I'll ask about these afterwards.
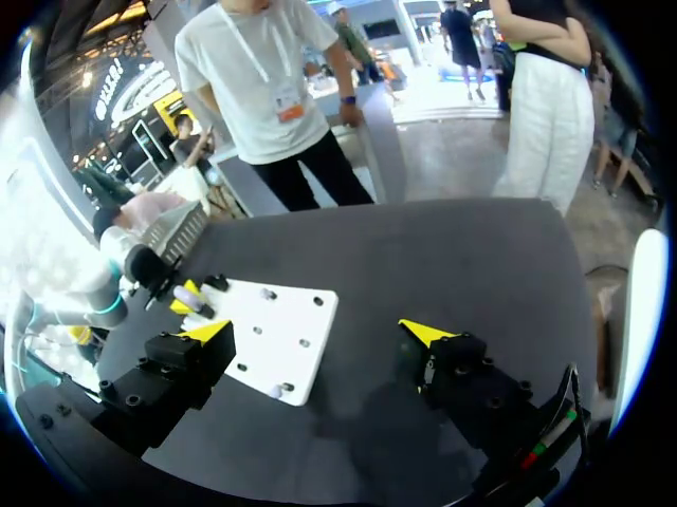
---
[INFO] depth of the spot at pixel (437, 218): 32.3 centimeters
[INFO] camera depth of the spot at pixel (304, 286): 33.6 centimeters
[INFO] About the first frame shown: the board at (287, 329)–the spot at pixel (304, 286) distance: 7.3 centimeters
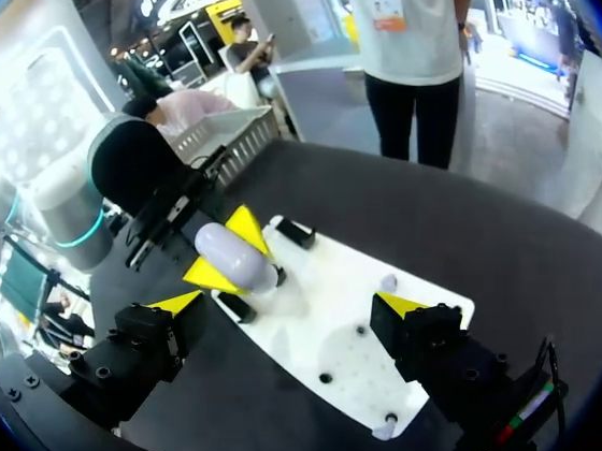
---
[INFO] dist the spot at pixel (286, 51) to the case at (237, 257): 347.0 centimeters
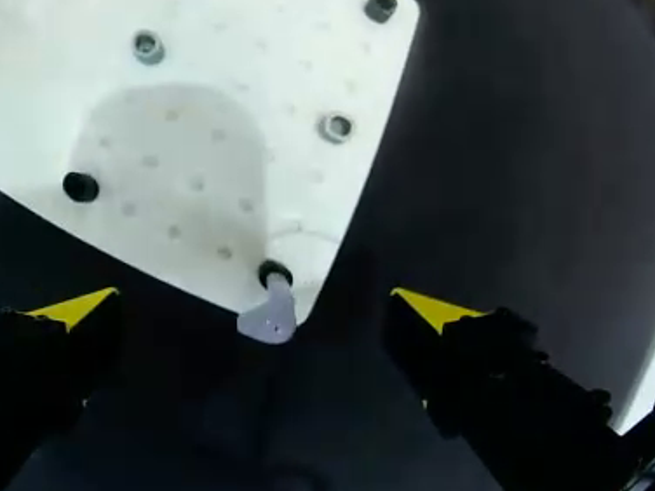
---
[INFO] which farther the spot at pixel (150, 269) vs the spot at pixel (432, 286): the spot at pixel (432, 286)
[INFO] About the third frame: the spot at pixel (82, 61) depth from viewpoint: 11.0 centimeters
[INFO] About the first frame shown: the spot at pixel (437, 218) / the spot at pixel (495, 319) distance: 18.5 centimeters
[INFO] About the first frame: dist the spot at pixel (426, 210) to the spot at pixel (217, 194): 222.1 centimeters
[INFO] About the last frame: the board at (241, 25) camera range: 12.4 centimeters
